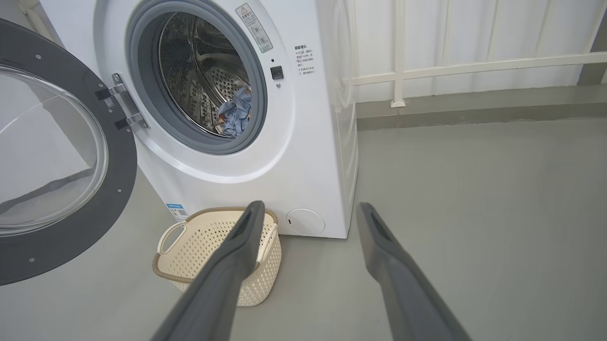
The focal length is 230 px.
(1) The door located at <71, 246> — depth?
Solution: 44.6 cm.
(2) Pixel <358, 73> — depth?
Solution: 115.2 cm.
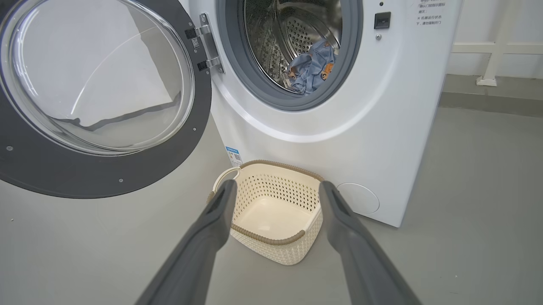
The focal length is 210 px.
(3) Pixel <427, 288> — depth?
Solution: 39.1 cm.
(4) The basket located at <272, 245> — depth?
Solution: 38.7 cm.
